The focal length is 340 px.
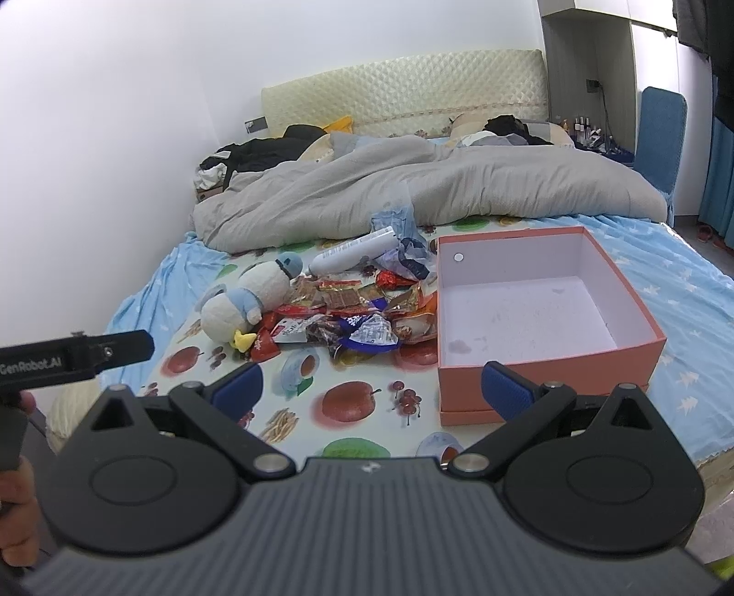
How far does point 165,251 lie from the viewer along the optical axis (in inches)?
64.85

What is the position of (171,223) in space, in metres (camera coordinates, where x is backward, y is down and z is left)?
(-1.704, -0.348, 1.159)

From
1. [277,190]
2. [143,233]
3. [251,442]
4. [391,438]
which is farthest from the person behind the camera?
[143,233]

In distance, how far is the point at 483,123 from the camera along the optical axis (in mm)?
1671

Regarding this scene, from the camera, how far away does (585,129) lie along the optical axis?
170.0cm

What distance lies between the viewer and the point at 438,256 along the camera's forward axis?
0.58 m

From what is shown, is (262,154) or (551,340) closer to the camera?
(551,340)

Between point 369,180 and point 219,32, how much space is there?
192.6 cm

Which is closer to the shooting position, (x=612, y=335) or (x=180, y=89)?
(x=612, y=335)

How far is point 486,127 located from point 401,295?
53.25 inches

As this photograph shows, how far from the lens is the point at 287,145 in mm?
1618

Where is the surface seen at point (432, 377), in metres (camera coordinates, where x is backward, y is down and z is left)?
(-0.507, 0.145, -0.094)

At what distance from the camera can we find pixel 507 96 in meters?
1.72

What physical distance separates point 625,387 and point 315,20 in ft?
7.75

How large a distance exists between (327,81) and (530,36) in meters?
1.32

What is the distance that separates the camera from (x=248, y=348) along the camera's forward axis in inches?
24.76

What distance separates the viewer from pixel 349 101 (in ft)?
6.12
